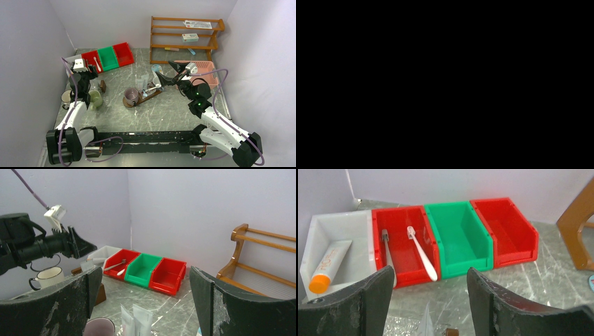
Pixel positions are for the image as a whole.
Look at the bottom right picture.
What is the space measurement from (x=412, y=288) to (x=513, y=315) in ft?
1.076

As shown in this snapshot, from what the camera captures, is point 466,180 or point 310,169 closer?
point 310,169

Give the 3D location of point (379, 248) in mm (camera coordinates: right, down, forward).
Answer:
(-125, -6, 325)

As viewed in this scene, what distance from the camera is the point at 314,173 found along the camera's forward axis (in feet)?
1.146

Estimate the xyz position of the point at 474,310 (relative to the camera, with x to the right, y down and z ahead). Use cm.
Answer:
(1.9, 3.9, 12.1)

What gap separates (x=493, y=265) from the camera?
1.297ft

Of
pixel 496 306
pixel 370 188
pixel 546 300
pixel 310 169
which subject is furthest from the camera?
pixel 370 188

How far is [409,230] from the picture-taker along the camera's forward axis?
0.437 m

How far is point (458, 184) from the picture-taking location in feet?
1.624

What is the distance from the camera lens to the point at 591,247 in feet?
1.723

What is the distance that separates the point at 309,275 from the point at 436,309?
0.767ft

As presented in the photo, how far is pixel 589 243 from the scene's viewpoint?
537 millimetres

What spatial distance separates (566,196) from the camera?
0.507m

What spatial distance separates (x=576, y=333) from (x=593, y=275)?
542 millimetres

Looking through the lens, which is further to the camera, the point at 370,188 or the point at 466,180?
the point at 370,188

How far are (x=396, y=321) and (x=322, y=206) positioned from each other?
31.0 centimetres

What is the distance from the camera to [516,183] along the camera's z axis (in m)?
0.487

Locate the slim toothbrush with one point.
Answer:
(421,254)
